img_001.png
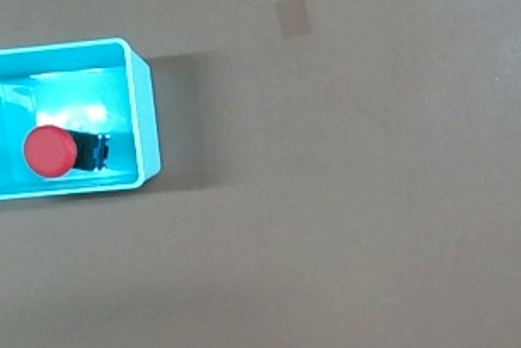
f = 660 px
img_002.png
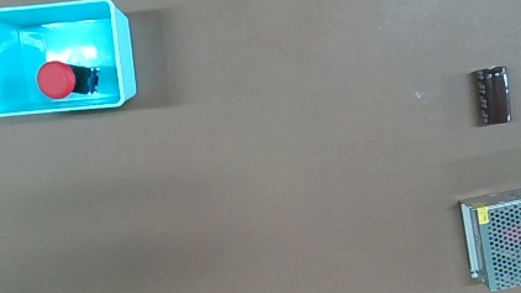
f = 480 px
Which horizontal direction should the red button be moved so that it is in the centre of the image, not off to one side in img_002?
right
